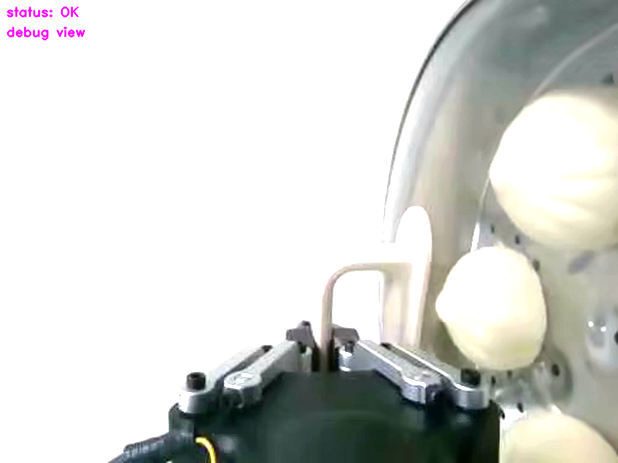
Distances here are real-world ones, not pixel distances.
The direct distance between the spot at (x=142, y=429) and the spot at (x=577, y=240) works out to 605 millimetres.
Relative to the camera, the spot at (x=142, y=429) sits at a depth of 582 millimetres.
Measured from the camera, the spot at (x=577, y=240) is 182 millimetres away.
